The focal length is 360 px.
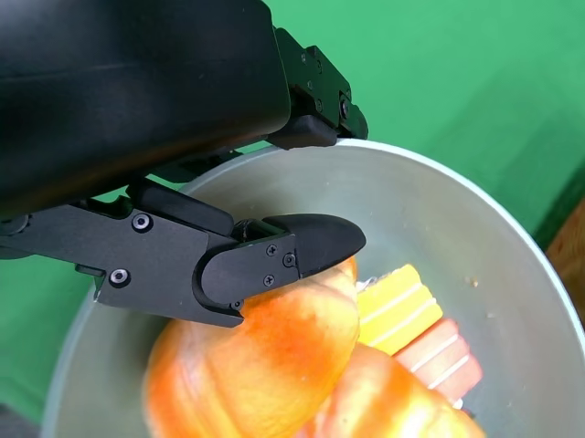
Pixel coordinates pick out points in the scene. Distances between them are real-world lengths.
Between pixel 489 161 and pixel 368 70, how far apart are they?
116mm

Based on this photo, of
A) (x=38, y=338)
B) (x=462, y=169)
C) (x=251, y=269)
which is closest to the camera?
(x=251, y=269)

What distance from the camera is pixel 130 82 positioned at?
69mm

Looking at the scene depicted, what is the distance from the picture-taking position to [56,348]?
19.2 cm

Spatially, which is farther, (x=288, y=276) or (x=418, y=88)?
(x=418, y=88)

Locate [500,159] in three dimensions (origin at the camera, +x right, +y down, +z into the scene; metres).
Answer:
(0.157, -0.047, 0.276)

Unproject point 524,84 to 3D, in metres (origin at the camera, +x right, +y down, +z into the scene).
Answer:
(0.190, -0.114, 0.298)

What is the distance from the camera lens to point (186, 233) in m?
0.107

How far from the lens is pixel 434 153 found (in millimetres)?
266

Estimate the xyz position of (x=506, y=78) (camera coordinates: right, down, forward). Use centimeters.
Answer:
(17.4, -11.8, 29.5)

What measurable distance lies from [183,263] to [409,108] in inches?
8.84

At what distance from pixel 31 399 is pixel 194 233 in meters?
0.160

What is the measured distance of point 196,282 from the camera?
0.111m

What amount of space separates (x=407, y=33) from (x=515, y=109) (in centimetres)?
10.8

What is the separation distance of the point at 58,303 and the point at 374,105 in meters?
0.240

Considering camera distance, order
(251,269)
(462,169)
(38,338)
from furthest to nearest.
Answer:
1. (462,169)
2. (38,338)
3. (251,269)

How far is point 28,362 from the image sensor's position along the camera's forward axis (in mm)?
189

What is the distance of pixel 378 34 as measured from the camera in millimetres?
280

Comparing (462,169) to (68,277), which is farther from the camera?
(462,169)

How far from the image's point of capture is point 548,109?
0.297 metres

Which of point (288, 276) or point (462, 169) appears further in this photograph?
point (462, 169)

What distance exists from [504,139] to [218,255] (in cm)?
26.4

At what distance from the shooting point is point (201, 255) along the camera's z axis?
4.32 inches
